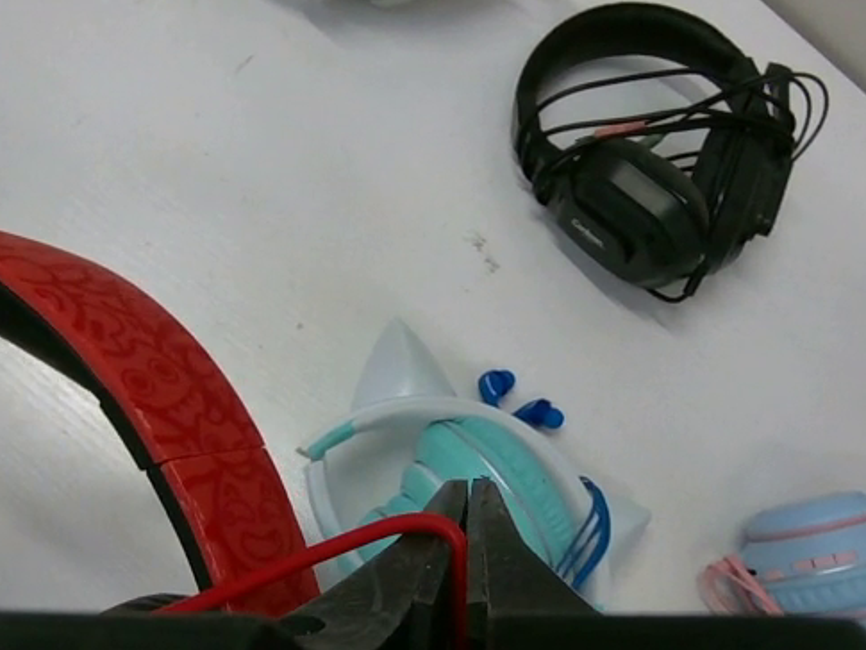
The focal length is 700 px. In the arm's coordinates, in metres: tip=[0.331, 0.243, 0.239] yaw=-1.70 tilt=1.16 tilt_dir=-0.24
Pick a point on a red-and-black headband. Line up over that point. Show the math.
Red-and-black headband: pixel (45, 299)
Going straight down, the gripper lands at: (381, 556)
Error right in the image ≈ -0.081 m
Error up in the image ≈ 0.030 m
Image right, in the arm's axes = (cos(yaw), sin(yaw)) = (cos(-1.70), sin(-1.70)) = (-0.129, -0.992)
Image up, in the arm's axes = (-sin(yaw), cos(yaw)) = (0.992, -0.129)
Move = error right × image right + error up × image up = -0.081 × (-0.129, -0.992) + 0.030 × (0.992, -0.129) = (0.040, 0.076) m
Goal = tip + move = (0.331, 0.243) + (0.040, 0.076) = (0.371, 0.319) m
Distance to move = √(0.040² + 0.076²) = 0.086 m
Lined up already (within 0.02 m)? 0.086 ≥ 0.02, so no
